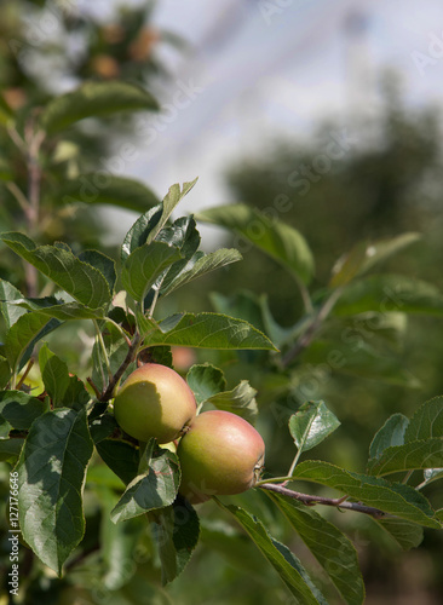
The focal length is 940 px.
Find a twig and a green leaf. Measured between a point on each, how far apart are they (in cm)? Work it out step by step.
Twig: at (324, 500), depth ~ 49.7 cm
Green leaf: at (53, 484), depth ~ 47.3 cm
Gap across the image ~ 14.0 cm
Depth gap = 49.7 - 47.3 = 2.4 cm
Distance = sqrt(gap across the image**2 + depth gap**2) = sqrt(14.0**2 + 2.4**2) = 14.2 cm
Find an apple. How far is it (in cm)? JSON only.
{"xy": [219, 456], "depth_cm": 48.9}
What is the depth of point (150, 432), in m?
0.481
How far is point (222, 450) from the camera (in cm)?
48.9
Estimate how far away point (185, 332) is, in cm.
48.4
